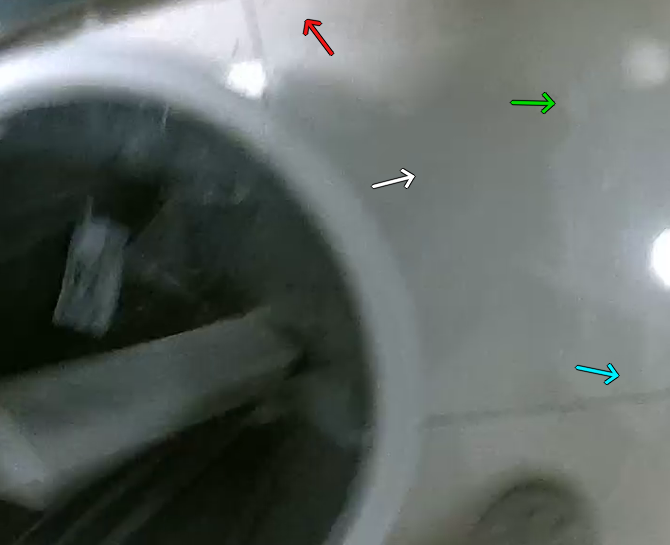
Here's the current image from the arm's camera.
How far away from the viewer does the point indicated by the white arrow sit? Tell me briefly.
About 38.7 centimeters from the camera.
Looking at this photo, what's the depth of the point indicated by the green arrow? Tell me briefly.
Somewhere near 38.1 centimeters.
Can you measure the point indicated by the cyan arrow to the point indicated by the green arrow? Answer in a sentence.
I get 18.9 centimeters.
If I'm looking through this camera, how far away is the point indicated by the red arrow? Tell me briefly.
Close to 38.6 centimeters.
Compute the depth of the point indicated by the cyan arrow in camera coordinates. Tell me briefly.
Roughly 37.8 centimeters.
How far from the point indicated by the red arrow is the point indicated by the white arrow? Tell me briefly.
Somewhere around 12.9 centimeters.
